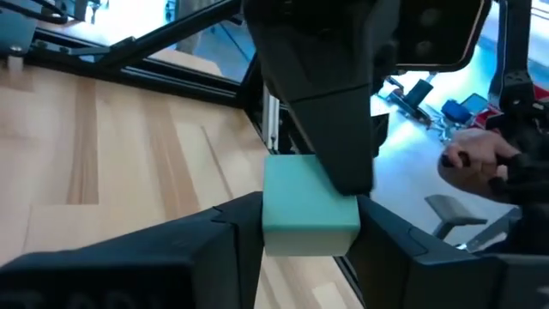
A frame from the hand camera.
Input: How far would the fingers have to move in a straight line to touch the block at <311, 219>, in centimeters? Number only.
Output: 2.0
